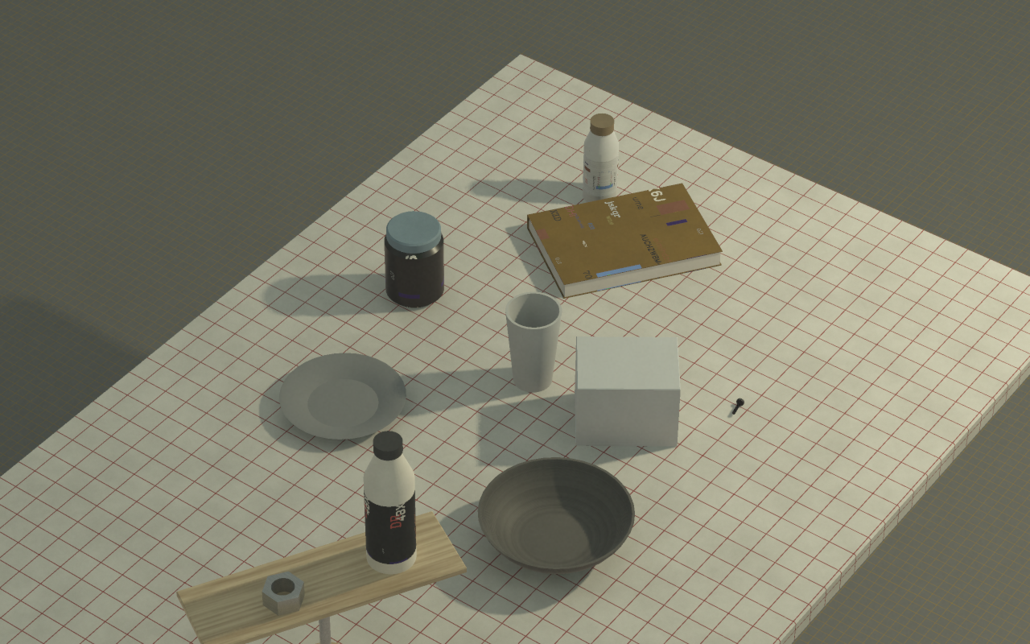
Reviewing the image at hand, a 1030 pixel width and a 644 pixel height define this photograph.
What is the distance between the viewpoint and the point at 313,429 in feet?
11.107

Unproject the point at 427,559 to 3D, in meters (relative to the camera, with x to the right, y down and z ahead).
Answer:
(-0.091, 0.247, 3.061)

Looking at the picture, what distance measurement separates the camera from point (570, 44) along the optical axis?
200.18 inches

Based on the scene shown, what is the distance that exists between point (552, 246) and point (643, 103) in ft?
4.525

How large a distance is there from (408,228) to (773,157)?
1.452 metres

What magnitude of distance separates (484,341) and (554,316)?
0.130m

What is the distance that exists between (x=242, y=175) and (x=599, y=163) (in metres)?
1.264

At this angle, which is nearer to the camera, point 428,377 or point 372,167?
point 428,377

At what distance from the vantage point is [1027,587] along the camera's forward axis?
412.4 cm

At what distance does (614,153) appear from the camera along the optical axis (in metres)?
3.669

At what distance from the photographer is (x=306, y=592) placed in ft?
9.924

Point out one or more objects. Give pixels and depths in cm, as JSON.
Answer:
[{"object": "nut", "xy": [286, 600], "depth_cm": 298.9}, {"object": "bowl", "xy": [556, 514], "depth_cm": 329.8}]

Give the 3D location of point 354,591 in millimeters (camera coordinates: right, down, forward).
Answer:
(-166, 278, 3026)

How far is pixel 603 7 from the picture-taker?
16.956 ft

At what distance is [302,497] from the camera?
3.322m

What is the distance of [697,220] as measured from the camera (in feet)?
12.005

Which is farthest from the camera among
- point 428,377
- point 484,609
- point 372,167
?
point 372,167
